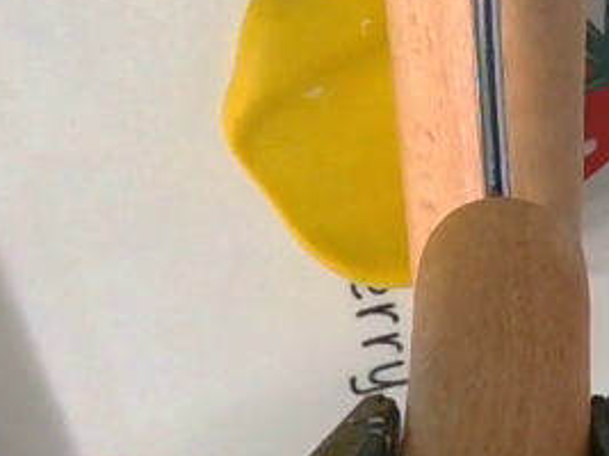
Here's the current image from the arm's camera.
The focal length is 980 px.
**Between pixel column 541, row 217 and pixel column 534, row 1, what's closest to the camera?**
Pixel column 541, row 217.

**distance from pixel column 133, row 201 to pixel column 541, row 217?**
10.9 cm.

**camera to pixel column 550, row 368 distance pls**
12.9 cm.

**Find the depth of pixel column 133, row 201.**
23.2 cm.

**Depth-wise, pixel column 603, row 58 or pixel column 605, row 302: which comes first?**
Pixel column 603, row 58.

